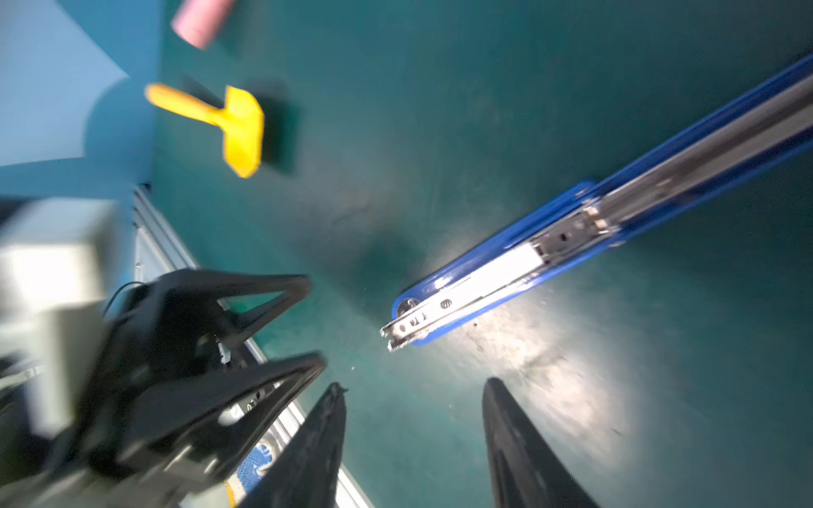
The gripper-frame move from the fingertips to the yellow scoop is 161 millimetres left, 55 millimetres up and 231 millimetres forward.
